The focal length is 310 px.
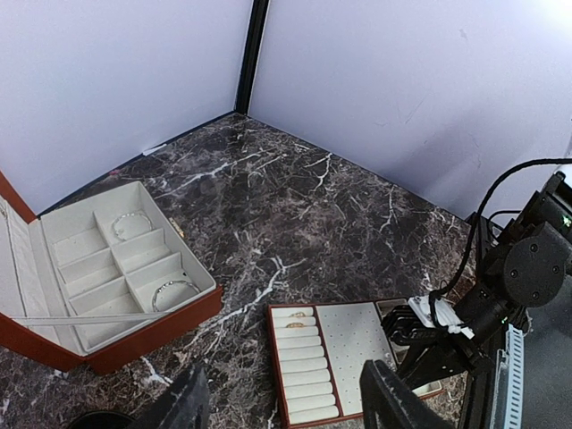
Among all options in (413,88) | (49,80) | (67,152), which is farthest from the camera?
(413,88)

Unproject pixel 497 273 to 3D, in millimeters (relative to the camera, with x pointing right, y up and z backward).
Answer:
(207, -55, -236)

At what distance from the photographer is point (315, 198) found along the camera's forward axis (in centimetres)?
59.3

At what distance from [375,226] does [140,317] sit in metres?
0.444

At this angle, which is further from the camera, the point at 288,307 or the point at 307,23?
the point at 307,23

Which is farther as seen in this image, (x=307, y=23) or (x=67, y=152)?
(x=307, y=23)

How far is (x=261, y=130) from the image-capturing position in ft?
2.517

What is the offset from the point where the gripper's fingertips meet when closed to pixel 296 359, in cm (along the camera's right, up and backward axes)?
(1.8, -11.0, -23.3)

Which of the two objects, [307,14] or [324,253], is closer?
[324,253]

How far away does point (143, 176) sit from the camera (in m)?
0.541

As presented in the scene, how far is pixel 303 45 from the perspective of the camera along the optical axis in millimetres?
710

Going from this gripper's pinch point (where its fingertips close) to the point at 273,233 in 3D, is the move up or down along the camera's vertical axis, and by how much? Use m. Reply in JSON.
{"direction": "up", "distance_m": 0.026}

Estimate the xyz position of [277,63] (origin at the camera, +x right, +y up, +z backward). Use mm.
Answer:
(-3, 419, -775)

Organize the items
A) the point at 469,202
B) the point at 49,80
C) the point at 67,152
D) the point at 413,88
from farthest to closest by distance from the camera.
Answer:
the point at 469,202, the point at 413,88, the point at 67,152, the point at 49,80

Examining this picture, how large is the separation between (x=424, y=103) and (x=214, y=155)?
0.498m

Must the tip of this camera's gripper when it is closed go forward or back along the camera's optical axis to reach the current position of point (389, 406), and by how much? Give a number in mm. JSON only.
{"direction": "back", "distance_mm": 27}

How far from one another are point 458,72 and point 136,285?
2.437 ft

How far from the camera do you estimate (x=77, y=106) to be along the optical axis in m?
0.420

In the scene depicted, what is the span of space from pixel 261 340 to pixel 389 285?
9.00 inches

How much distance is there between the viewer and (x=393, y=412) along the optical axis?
62 millimetres

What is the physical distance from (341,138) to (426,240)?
0.371 metres

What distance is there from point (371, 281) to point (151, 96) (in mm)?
549

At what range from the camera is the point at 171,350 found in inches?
12.62

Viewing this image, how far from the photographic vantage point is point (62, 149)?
16.99 inches

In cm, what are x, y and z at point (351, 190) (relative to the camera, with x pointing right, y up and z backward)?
(15.6, 5.4, -63.9)

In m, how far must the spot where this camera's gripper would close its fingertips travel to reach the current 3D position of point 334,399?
0.256

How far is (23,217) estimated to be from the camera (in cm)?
31.5
